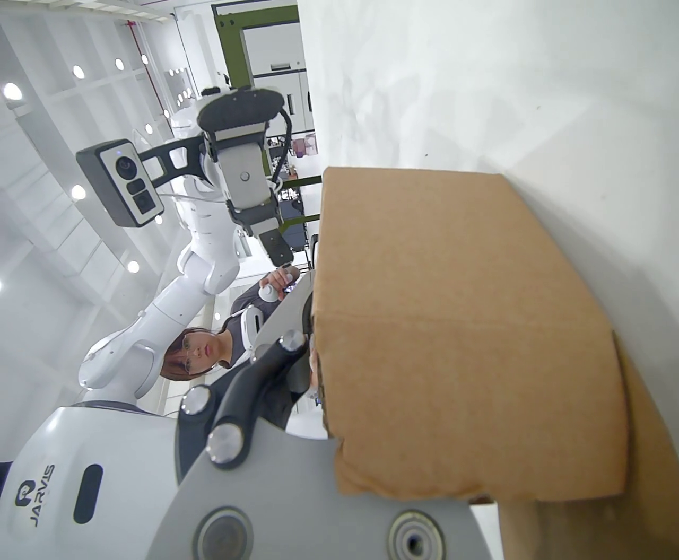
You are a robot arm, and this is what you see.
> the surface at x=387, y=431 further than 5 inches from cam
No
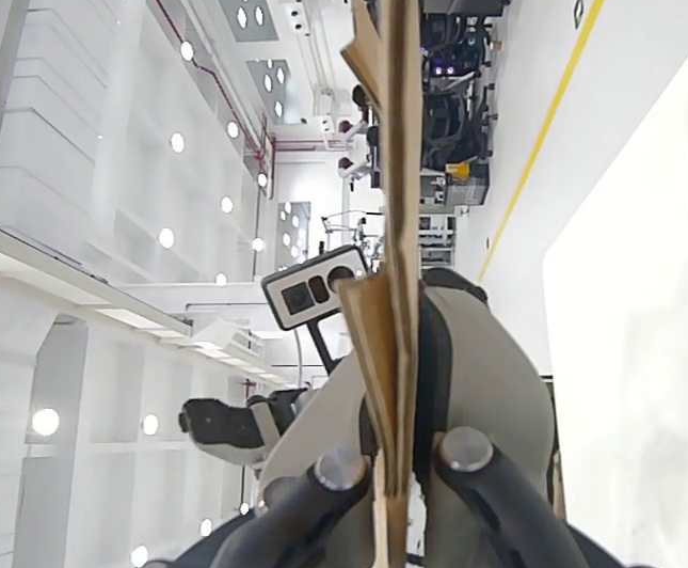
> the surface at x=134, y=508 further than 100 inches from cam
Yes
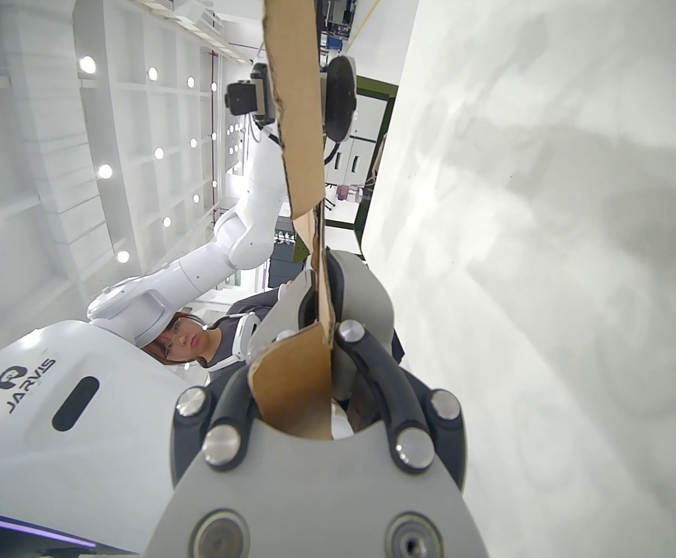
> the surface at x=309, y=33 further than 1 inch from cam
Yes
